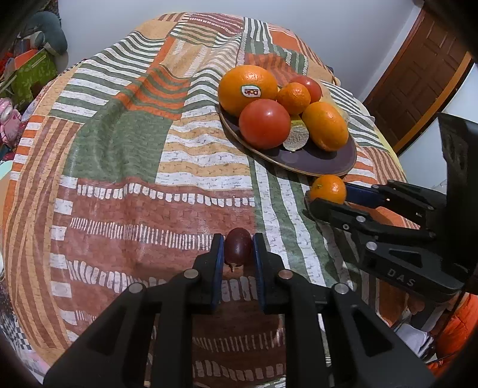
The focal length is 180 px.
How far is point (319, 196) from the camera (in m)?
0.14
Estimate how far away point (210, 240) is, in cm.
12.6
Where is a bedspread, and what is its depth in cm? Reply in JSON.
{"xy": [128, 173], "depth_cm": 13.1}
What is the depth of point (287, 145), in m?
0.19
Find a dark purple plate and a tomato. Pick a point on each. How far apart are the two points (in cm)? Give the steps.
Dark purple plate: pixel (312, 161), depth: about 19.6 cm
Tomato: pixel (264, 121), depth: about 14.7 cm
Offset across the image: about 6.7 cm
Depth offset = 19.6 - 14.7 = 4.9 cm
Distance = sqrt(offset across the image^2 + depth offset^2) = sqrt(6.7^2 + 4.9^2) = 8.3 cm
